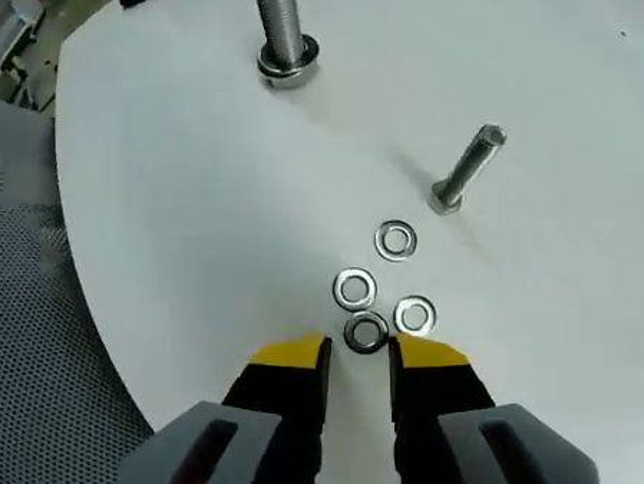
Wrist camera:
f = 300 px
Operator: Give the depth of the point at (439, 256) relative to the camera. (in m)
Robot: 0.131
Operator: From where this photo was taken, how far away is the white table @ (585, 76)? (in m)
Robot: 0.147
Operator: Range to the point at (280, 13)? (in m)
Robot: 0.113
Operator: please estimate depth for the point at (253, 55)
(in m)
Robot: 0.169
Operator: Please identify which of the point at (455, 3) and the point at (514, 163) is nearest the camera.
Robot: point at (514, 163)
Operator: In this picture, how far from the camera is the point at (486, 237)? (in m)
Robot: 0.130
